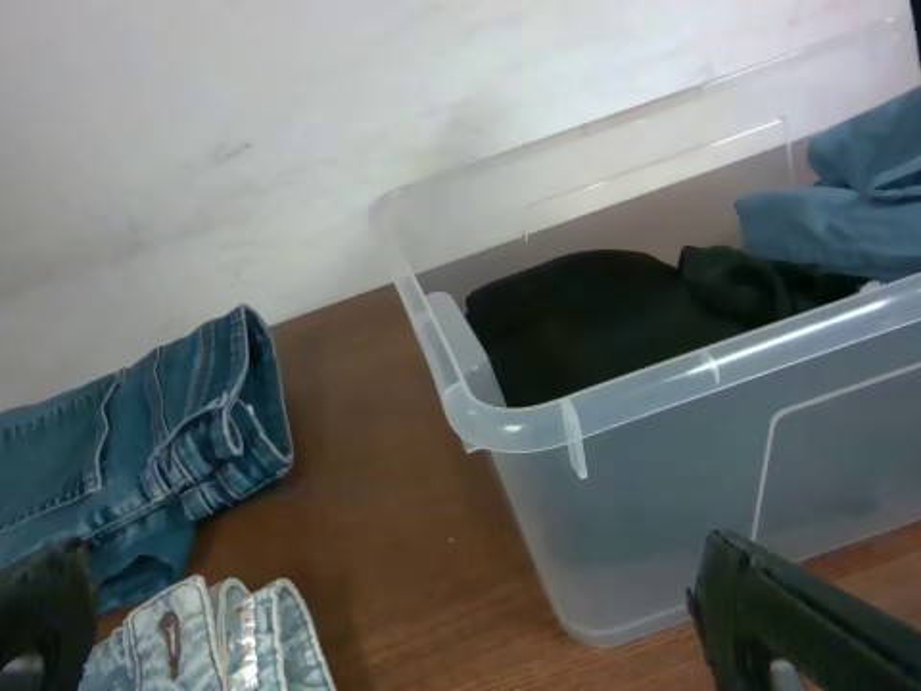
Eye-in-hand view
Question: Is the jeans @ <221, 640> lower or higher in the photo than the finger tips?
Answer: Lower

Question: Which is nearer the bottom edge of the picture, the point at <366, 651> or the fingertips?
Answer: The point at <366, 651>

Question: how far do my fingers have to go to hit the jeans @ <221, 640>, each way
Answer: 2.9 inches left; 6.0 inches down; 4.2 inches forward

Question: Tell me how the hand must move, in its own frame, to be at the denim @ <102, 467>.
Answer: 7.7 inches left; 7.0 inches down; 10.2 inches forward

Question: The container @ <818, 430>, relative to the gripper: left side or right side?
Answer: Right

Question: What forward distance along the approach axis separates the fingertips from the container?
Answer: Approximately 4.1 inches

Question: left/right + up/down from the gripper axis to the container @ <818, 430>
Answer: 5.5 inches right; 1.8 inches down

